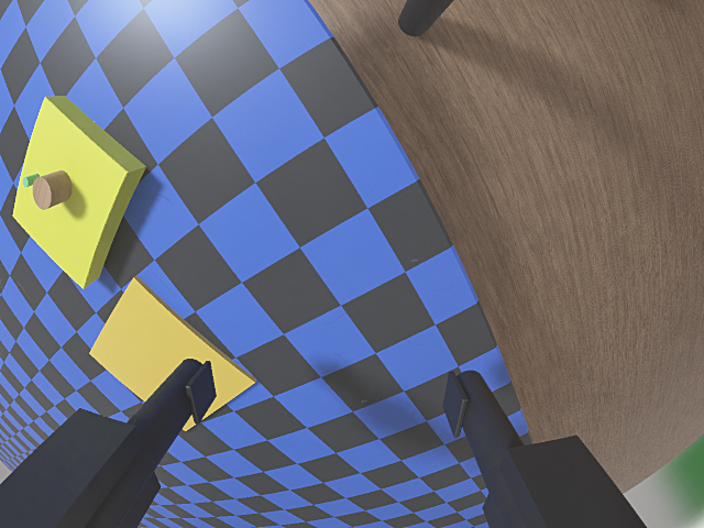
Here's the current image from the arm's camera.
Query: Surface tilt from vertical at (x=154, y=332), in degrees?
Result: 90 deg
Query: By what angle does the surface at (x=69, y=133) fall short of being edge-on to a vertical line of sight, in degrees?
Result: 90 deg
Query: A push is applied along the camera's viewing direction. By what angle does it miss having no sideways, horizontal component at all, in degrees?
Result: 24 deg
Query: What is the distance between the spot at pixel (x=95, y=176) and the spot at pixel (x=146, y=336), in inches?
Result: 4 in
